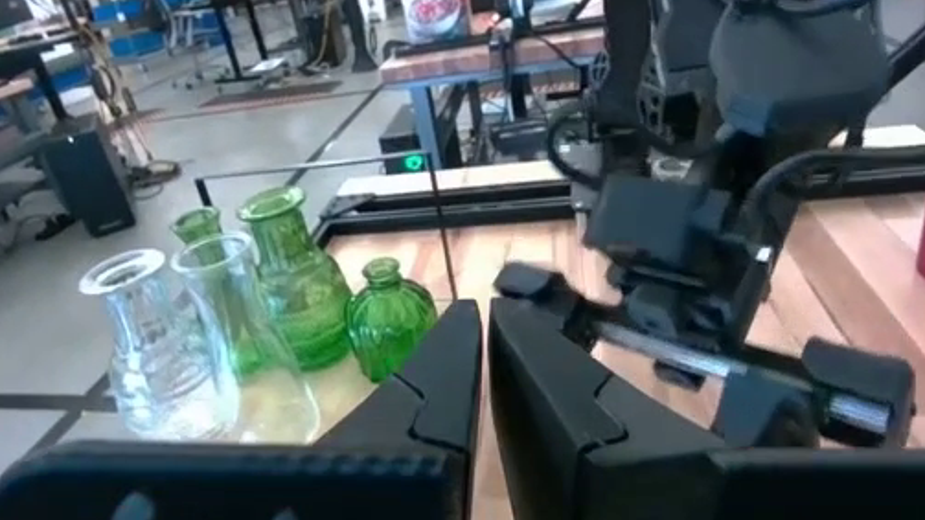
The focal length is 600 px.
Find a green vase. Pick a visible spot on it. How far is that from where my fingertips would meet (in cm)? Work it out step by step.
Where the fingertips would meet: at (489, 328), depth ≈ 11.0 cm
Green vase: at (390, 309), depth ≈ 41.8 cm
Ahead = object depth − fingertip depth = 41.8 − 11.0 = 30.8 cm
Right of the fingertips ≈ -4.1 cm
Down from the fingertips ≈ 4.1 cm
Distance = √(ahead² + right² + down²) = √(30.8² + (-4.1)² + 4.1²) = 31.3 cm
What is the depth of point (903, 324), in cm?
45.2
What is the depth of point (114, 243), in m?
3.22
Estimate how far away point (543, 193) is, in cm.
74.9
